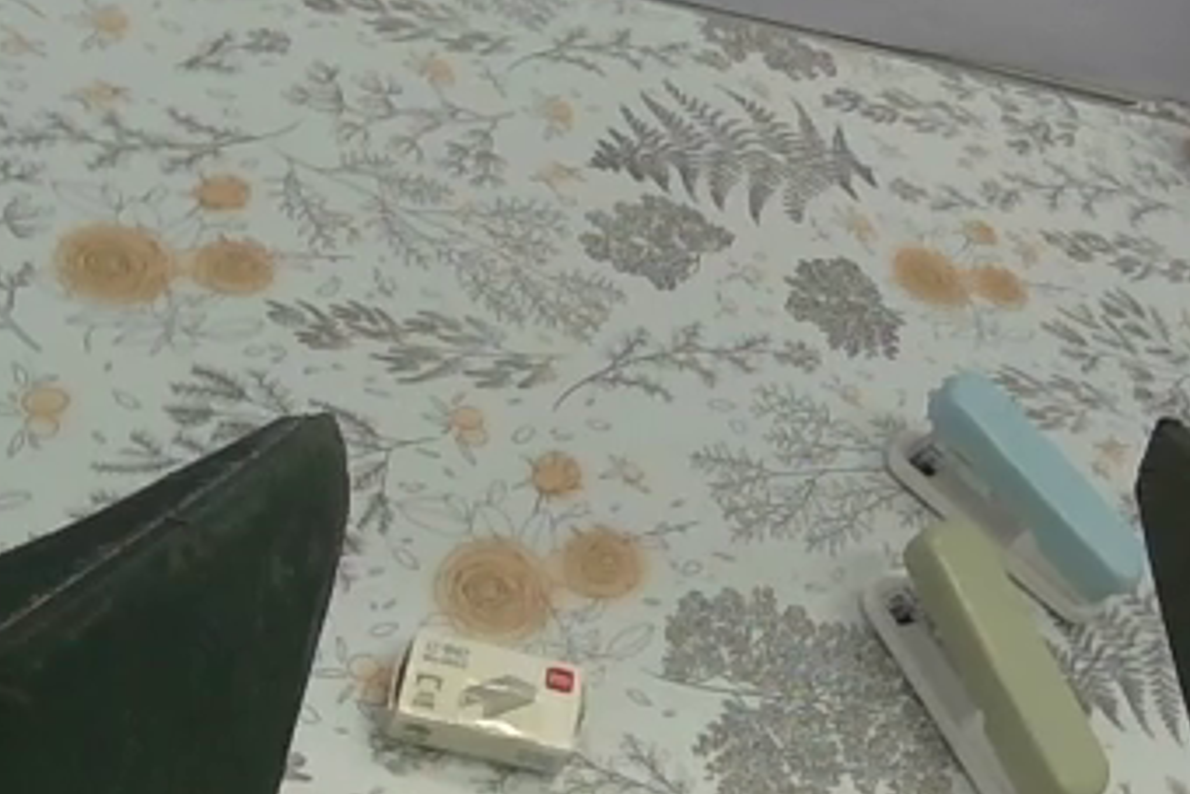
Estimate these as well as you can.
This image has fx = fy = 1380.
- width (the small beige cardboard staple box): 3.1 cm
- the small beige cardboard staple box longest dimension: 5.5 cm
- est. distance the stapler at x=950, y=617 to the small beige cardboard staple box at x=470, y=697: 16.5 cm
